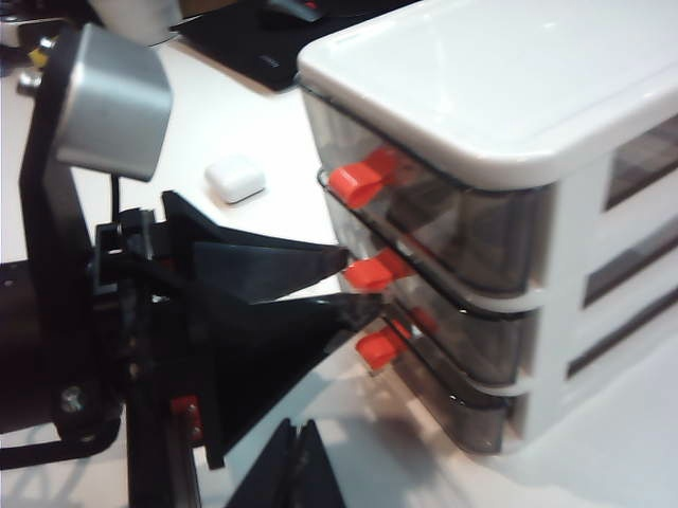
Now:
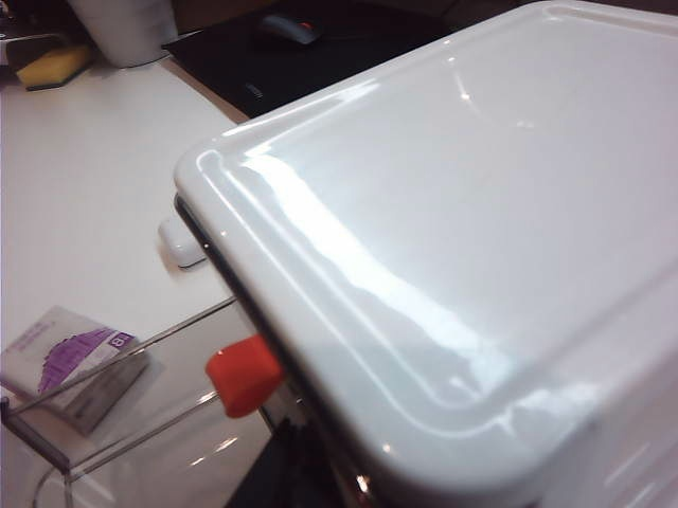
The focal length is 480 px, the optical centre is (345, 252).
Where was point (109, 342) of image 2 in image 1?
hidden
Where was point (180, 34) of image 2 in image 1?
[185, 18]
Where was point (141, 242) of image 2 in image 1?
[185, 188]
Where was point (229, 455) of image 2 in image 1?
hidden
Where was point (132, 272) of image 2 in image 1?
hidden
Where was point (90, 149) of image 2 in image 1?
hidden
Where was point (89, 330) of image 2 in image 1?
hidden
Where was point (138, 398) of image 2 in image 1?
hidden
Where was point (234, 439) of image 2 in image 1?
hidden
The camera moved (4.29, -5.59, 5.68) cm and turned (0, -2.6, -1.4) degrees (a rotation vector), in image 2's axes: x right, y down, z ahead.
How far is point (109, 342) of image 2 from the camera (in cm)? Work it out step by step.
Match in image 1: hidden, so can't triangulate
Depth: about 28.3 cm
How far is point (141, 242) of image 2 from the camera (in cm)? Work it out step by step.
Match in image 1: (185, 188)
Lens distortion: small
With the camera's turn undone = (185, 188) rotated by (0, 2.6, 1.4) degrees = (210, 185)
Shift in x = 210 - 141 = 69 px
Pixels from centre = 210 - 345 = -135 px
Depth = (focal length * move right - pixels from centre * move ahead) / shift = (480 * 4.29 - (-135) * 5.68) / 69 = (2059.2 - (-766.8)) / 69 = 2826 / 69 = 41.0 cm
